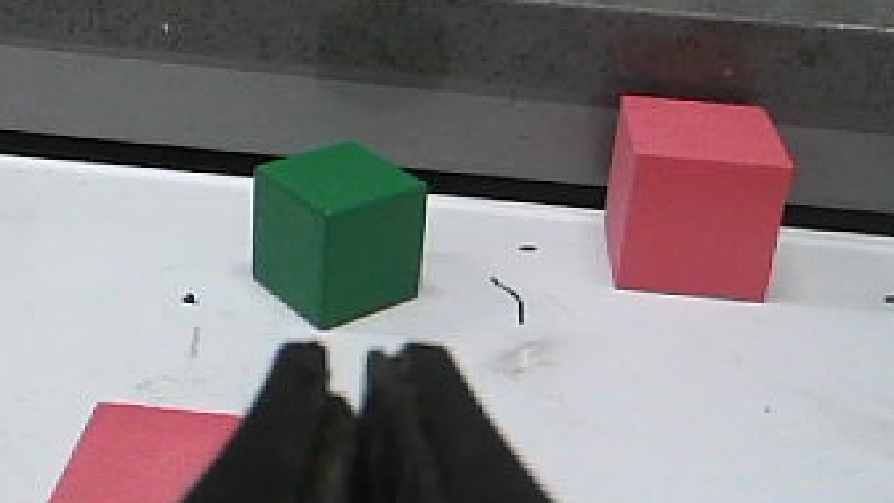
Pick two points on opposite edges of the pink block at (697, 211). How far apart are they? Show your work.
Real size ≈ 7.7 cm
Opposite edges: (689, 294), (708, 106)
Size in pixels = sqrt((708 - 689)^2 + (294 - 106)^2) = 189 px
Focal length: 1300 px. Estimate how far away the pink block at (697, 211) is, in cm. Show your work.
Distance from the camera = focal length * real size / size in pixels = 1300 * 7.7 / 189 = 53.0 cm
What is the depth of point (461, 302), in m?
0.51
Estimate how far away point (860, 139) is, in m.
0.56
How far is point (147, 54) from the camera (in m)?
0.58
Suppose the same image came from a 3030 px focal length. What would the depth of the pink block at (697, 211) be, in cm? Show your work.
Distance from the camera = focal length * real size / size in pixels = 3030 * 7.7 / 189 = 123.4 cm
